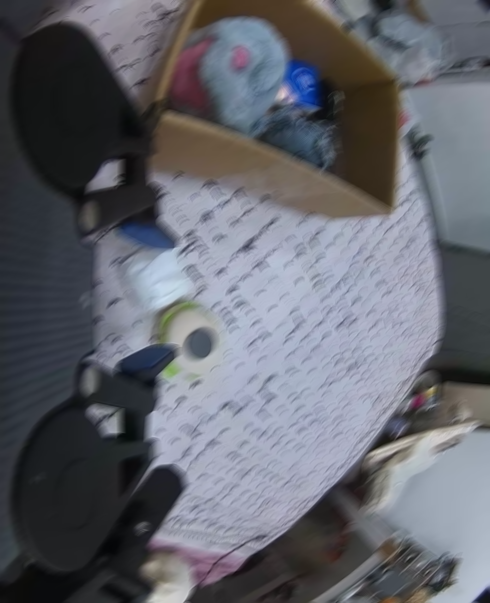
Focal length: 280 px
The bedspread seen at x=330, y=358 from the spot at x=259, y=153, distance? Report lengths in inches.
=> 10.9 inches
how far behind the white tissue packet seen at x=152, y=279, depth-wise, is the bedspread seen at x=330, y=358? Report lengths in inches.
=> 6.3 inches
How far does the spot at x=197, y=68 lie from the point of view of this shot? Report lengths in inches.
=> 4.7 inches
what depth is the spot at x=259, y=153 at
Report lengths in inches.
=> 5.3 inches
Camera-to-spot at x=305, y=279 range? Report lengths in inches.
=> 11.1 inches
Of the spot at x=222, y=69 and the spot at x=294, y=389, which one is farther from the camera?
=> the spot at x=294, y=389
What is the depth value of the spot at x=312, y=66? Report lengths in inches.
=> 7.7 inches
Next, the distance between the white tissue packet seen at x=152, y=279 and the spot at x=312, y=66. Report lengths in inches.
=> 9.8 inches
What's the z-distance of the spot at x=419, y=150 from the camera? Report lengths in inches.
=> 36.0 inches
